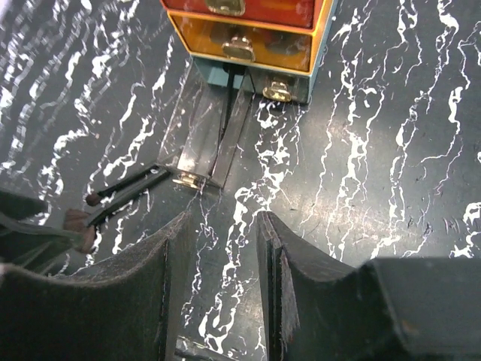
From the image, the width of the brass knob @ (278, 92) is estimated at 1.0 in.
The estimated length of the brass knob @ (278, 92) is 1.4 in.
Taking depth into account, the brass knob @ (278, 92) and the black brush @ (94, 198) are 12.4 in apart.
